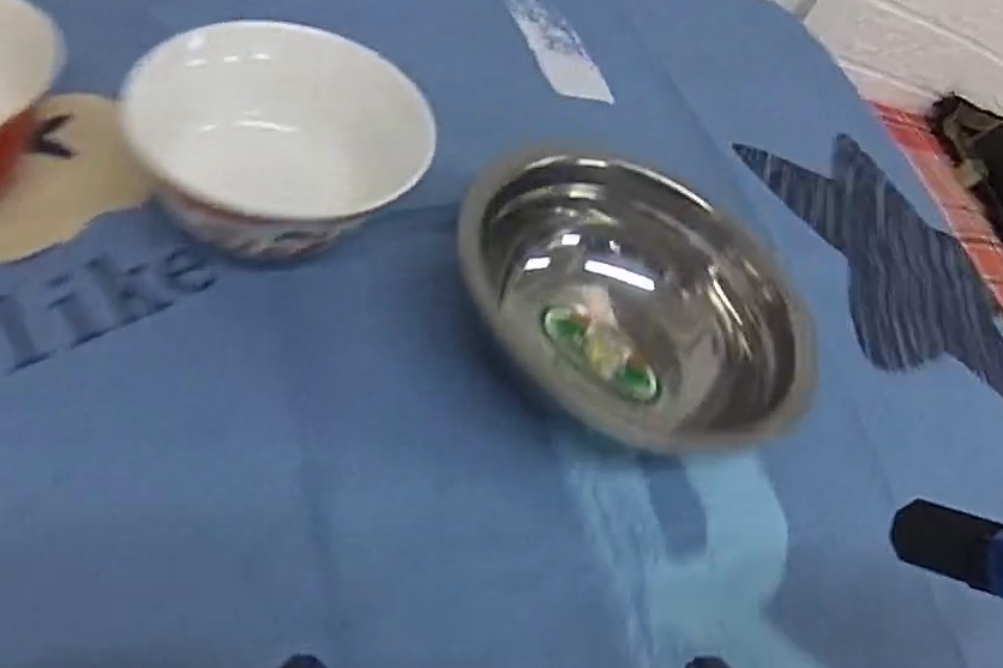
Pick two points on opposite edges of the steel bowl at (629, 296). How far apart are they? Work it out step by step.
Real span ≈ 14.2 cm
Edge pixels: (473, 185), (792, 422)
Span in pixels = √((792 − 473)² + (422 − 185)²) = 397 px
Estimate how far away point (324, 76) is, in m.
0.323
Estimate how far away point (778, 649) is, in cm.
31.2
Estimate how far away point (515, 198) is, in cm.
32.8
